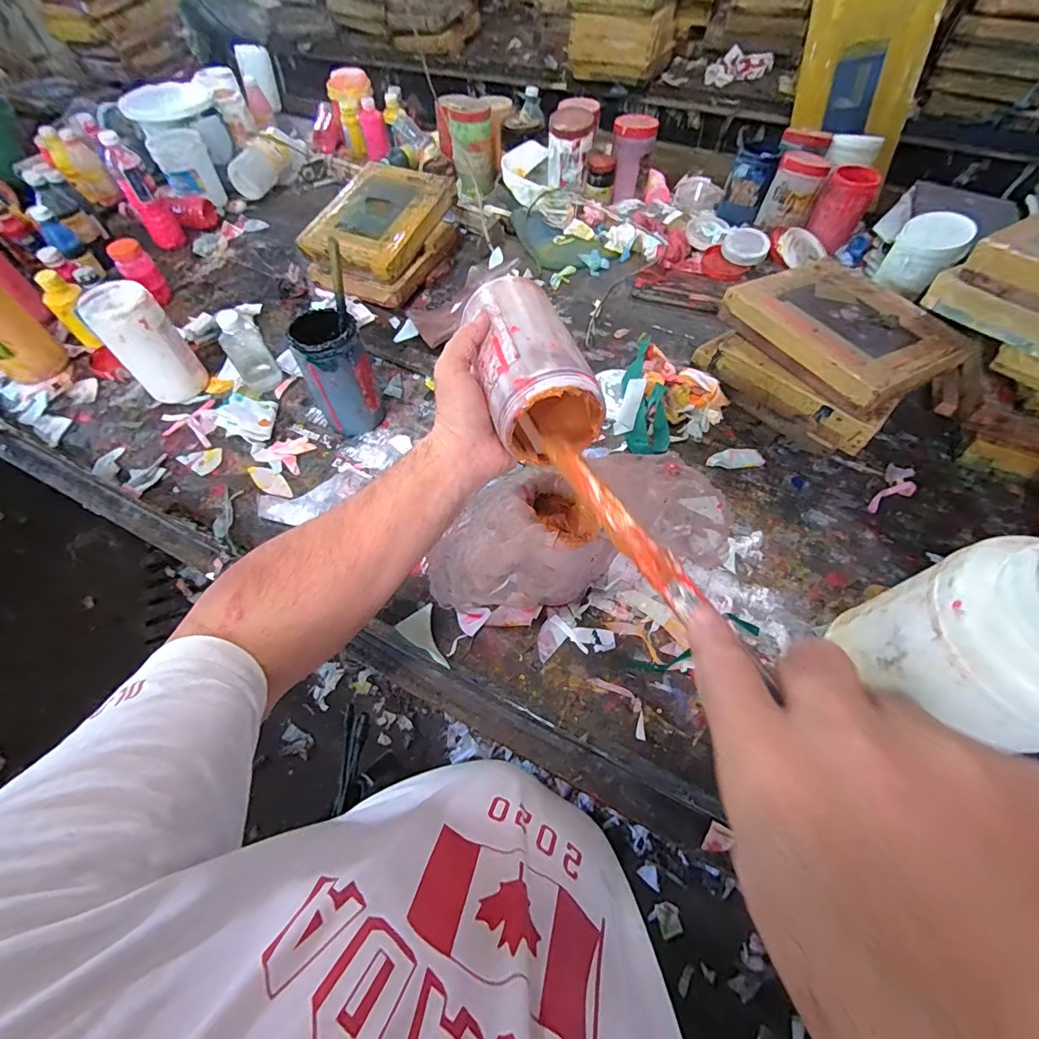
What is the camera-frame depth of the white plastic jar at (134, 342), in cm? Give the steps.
Edges: (97, 284), (197, 397)
Real size across the line of sight ≈ 24.5 cm
Size in pixels = sqrt((197 - 97)^2 + (397 - 284)^2) = 151 px
Focal length ≈ 460 px
Depth = focal length * real size / size in pixels = 460 * 24.5 / 151 = 74.6 cm
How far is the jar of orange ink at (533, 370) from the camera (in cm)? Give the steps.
Edges: (487, 282), (543, 463)
Real size across the line of sight ≈ 17.4 cm
Size in pixels = sqrt((543 - 487)^2 + (463 - 282)^2) = 189 px
Depth = focal length * real size / size in pixels = 460 * 17.4 / 189 = 42.3 cm
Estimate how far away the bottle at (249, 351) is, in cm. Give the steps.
Edges: (225, 309), (269, 392)
Real size across the line of sight ≈ 15.9 cm
Size in pixels = sqrt((269 - 225)^2 + (392 - 309)^2) = 94 px
Depth = focal length * real size / size in pixels = 460 * 15.9 / 94 = 77.8 cm
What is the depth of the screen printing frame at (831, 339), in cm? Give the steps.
Edges: (721, 302), (971, 350)
Real size across the line of sight ≈ 37.3 cm
Size in pixels = sqrt((971 - 721)^2 + (350 - 302)^2) = 255 px
Depth = focal length * real size / size in pixels = 460 * 37.3 / 255 = 67.3 cm
